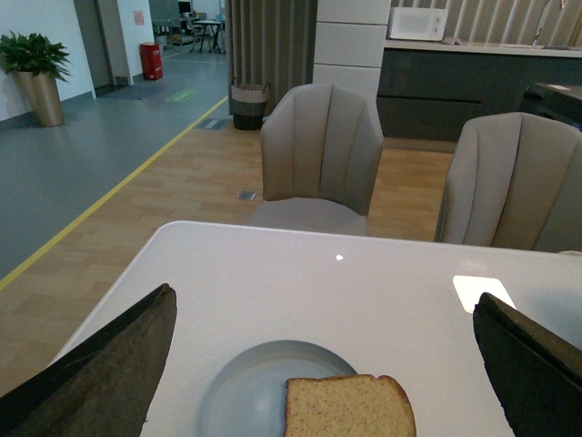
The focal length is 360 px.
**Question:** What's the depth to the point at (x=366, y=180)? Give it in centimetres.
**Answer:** Close to 120.6cm.

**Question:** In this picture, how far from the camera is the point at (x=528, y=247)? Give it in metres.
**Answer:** It's 1.097m away.

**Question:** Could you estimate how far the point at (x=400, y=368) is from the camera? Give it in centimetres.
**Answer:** Looks like 48.1cm.

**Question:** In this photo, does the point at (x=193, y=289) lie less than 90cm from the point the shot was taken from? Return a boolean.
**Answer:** True

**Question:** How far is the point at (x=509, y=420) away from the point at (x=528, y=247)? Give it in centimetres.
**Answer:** Best guess: 121.3cm.

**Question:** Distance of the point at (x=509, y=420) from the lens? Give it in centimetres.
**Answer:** That's 8.7cm.

